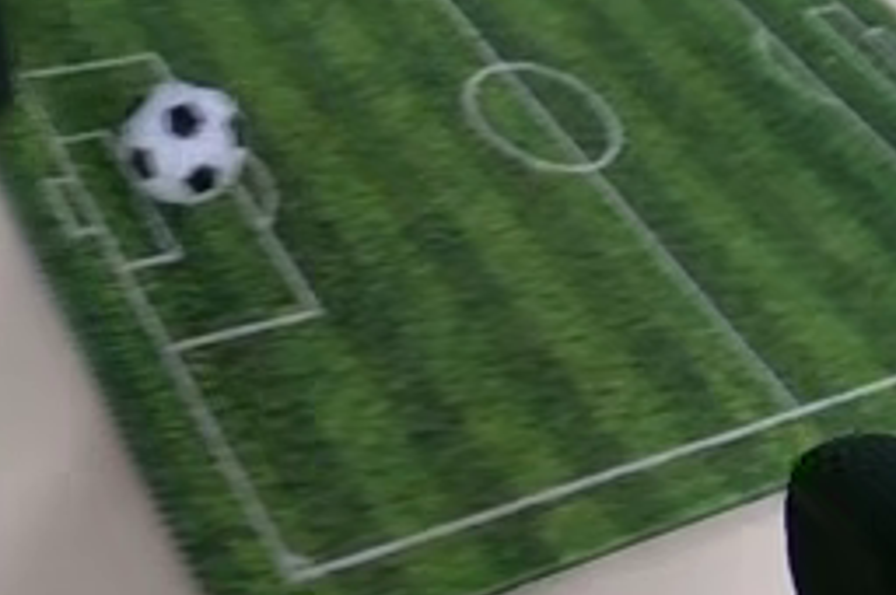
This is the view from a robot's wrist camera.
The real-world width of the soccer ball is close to 0.02 metres.
